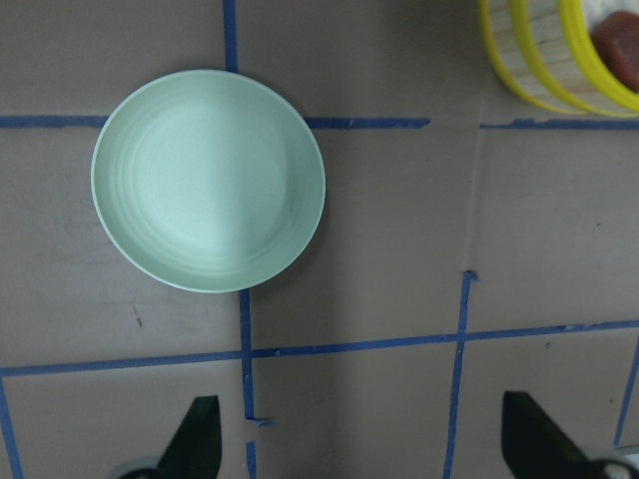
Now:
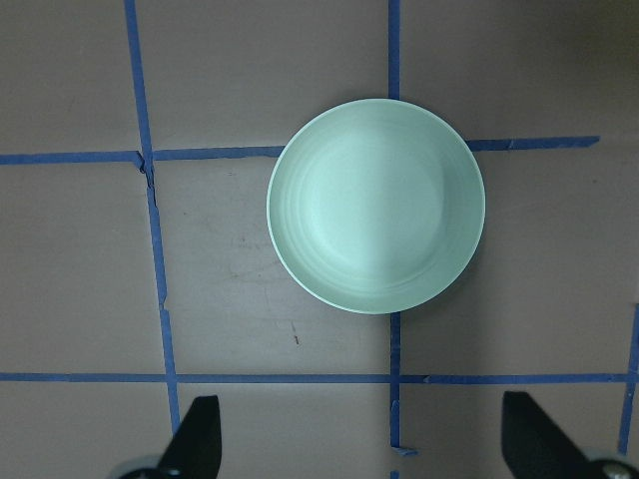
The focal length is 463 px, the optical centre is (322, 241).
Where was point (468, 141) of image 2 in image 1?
[309, 118]
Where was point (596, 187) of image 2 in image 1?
[428, 165]
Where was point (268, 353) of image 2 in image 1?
[108, 339]
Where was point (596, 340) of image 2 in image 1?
[429, 306]
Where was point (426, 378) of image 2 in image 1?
[277, 351]
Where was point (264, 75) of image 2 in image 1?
[82, 33]
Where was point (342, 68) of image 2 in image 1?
[174, 32]
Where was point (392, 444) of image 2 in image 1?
[247, 416]
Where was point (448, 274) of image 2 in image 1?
[292, 251]
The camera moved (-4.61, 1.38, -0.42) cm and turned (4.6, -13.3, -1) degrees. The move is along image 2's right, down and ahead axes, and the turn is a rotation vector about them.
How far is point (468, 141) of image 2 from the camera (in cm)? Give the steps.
Same point in image 1: (309, 118)
Lens distortion: small
Corrected for the turn = (309, 118) rotated by (-4.6, 13.3, 1) degrees = (419, 156)
Disparity in x = 419 - 468 = -49 px
Pixels from centre = 419 - 322 = 97 px
Depth = (focal length * move right - pixels from centre * move ahead) / disparity = (463 * (-4.61) - 97 * (-0.42)) / (-49) = (-2134.43 - (-40.74)) / (-49) = -2093.69 / (-49) = 42.7 cm
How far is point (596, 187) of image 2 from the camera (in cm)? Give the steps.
Same point in image 1: (428, 165)
Lens distortion: small
Corrected for the turn = (428, 165) rotated by (-4.6, 13.3, 1) degrees = (549, 201)
Disparity in x = 549 - 596 = -47 px
Pixels from centre = 549 - 322 = 227 px
Depth = (focal length * move right - pixels from centre * move ahead) / disparity = (463 * (-4.61) - 227 * (-0.42)) / (-47) = (-2134.43 - (-95.34)) / (-47) = -2039.09 / (-47) = 43.4 cm
